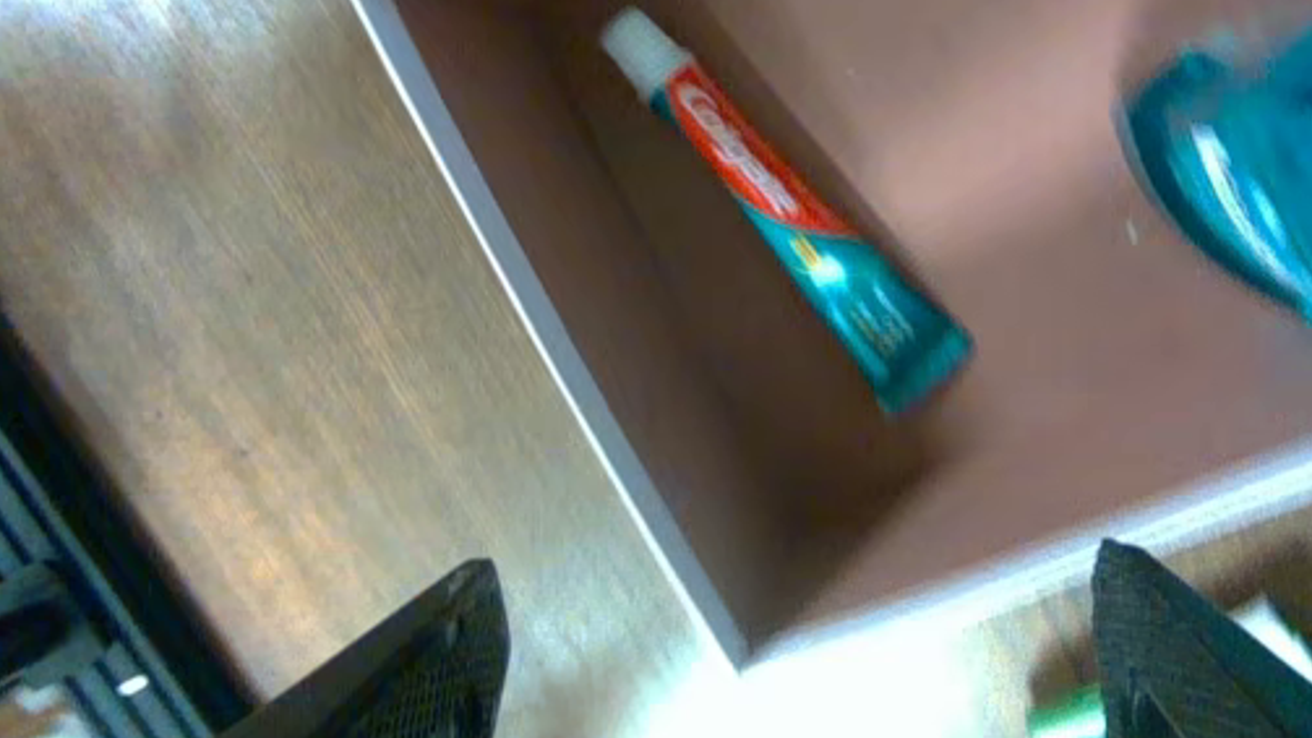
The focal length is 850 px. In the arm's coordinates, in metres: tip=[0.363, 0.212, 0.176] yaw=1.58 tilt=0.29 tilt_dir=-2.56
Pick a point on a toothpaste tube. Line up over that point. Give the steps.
Toothpaste tube: at (906, 340)
Where the gripper would land: (860, 305)
Error right in the image ≈ 0.014 m
Error up in the image ≈ -0.012 m
Image right, in the arm's axes = (cos(yaw), sin(yaw)) = (cos(1.58), sin(1.58)) = (-0.009, 1.000)
Image up, in the arm's axes = (-sin(yaw), cos(yaw)) = (-1.000, -0.009)
Move = error right × image right + error up × image up = 0.014 × (-0.009, 1.000) + (-0.012) × (-1.000, -0.009) = (0.012, 0.014) m
New position = tip + move = (0.363, 0.212) + (0.012, 0.014) = (0.375, 0.226) m
Distance to move = √(0.012² + 0.014²) = 0.018 m
Lined up before the move (within 0.02 m)? 0.018 < 0.02, so yes
